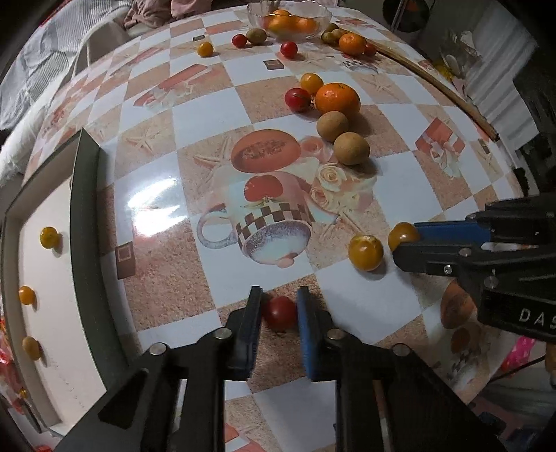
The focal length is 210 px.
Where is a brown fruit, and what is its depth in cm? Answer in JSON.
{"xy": [352, 150], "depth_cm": 13.4}
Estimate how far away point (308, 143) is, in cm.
15.7
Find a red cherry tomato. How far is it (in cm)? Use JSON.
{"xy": [278, 311], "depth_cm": 11.2}
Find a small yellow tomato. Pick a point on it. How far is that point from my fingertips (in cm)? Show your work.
Where the fingertips would meet: pixel (279, 293), depth ~ 13.1 cm
Small yellow tomato: pixel (365, 251), depth ~ 11.8 cm
Ahead = object depth - fingertip depth = 11.8 - 13.1 = -1.3 cm
Right of the fingertips ~ 5.0 cm
Down from the fingertips ~ -2.6 cm
Total distance = sqrt(ahead**2 + right**2 + down**2) = sqrt((-1.3)**2 + 5.0**2 + (-2.6)**2) = 5.8 cm
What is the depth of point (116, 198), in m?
0.14
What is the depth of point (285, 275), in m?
0.13
